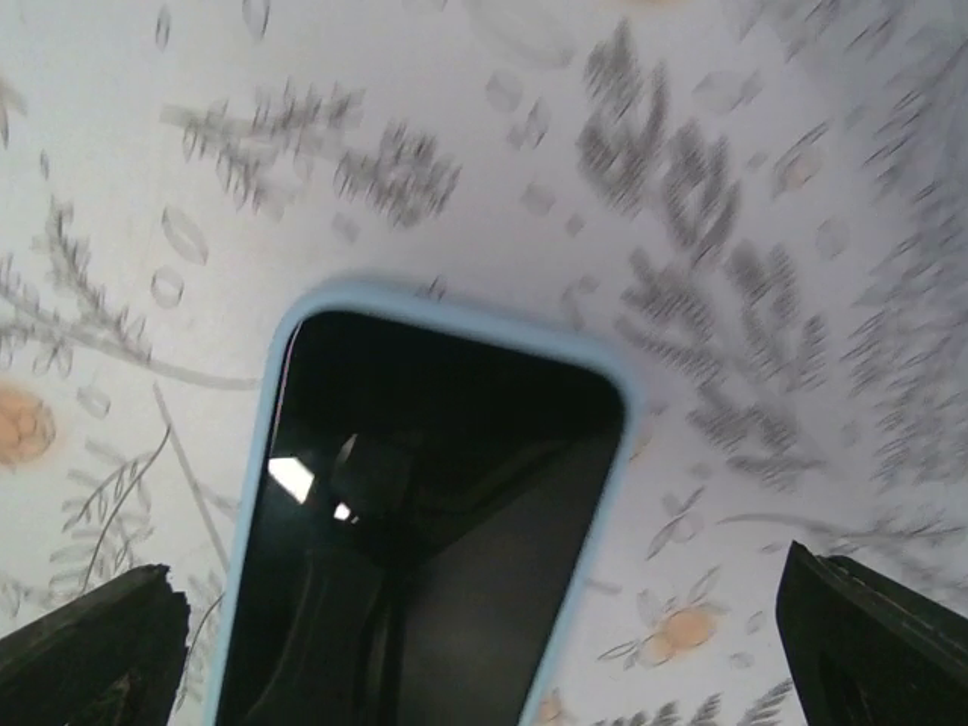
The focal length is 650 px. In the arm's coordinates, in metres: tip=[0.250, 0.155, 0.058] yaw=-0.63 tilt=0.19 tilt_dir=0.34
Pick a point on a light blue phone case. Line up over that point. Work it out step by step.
Light blue phone case: pixel (356, 295)
Spot straight below the gripper: (471, 454)
Error right in the picture ≈ -0.023 m
Error up in the picture ≈ 0.037 m
Picture right, in the arm's axes = (cos(yaw), sin(yaw)) = (cos(-0.63), sin(-0.63)) = (0.808, -0.589)
Picture up, in the arm's axes = (-sin(yaw), cos(yaw)) = (0.589, 0.808)
Move = error right × picture right + error up × picture up = -0.023 × (0.808, -0.589) + 0.037 × (0.589, 0.808) = (0.003, 0.043) m
Goal = tip + move = (0.250, 0.155) + (0.003, 0.043) = (0.253, 0.198) m
Distance to move = √(0.003² + 0.043²) = 0.043 m
Lined up before moving (within 0.02 m)? 0.043 ≥ 0.02, so no
